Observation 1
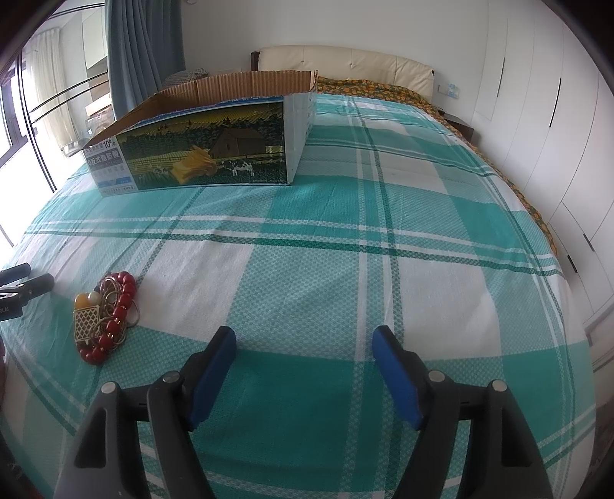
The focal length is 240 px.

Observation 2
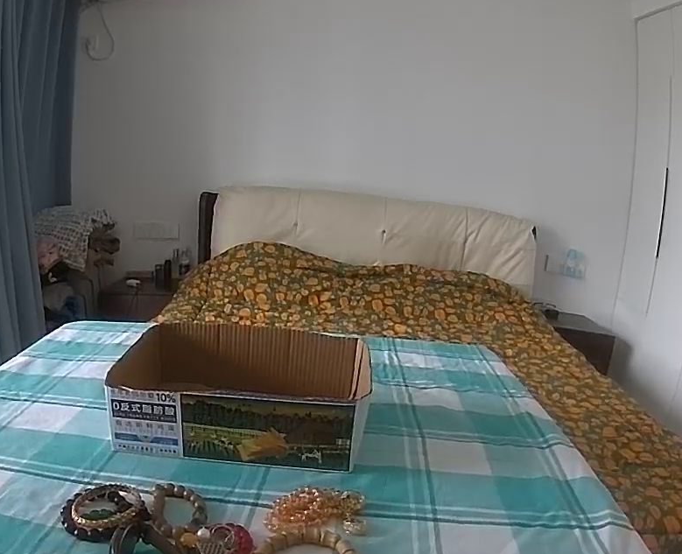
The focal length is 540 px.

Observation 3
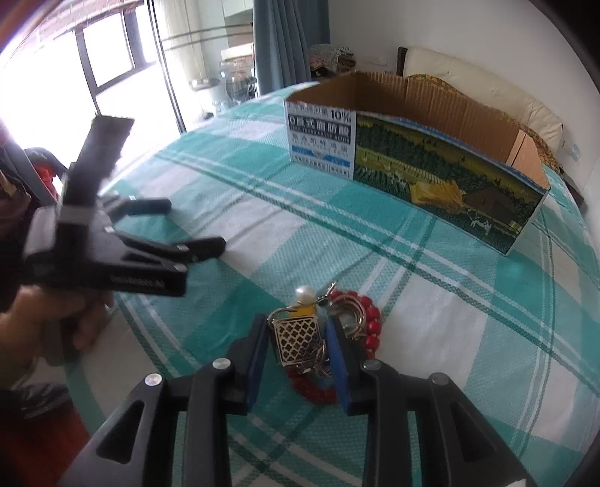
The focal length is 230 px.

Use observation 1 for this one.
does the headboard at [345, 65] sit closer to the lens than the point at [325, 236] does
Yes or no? No
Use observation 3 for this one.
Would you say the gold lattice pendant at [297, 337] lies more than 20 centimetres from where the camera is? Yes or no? No
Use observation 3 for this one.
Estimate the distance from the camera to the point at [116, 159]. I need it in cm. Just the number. 8.9
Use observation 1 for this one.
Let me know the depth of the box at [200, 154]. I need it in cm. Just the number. 18.8
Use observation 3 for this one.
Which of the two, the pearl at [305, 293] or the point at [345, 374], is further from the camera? pearl at [305, 293]
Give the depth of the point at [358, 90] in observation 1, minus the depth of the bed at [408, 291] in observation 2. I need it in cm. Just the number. -96.4
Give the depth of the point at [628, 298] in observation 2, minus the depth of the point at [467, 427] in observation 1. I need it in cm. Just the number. 276.0
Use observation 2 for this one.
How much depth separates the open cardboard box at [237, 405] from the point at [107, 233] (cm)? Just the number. 217.7
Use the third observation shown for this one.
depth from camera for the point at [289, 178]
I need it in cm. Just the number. 24.7
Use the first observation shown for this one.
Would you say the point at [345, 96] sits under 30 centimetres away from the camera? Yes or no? No
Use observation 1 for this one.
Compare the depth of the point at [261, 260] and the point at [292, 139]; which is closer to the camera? point at [261, 260]
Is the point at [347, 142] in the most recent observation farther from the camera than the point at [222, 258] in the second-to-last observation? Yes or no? No
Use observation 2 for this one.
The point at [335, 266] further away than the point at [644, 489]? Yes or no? Yes
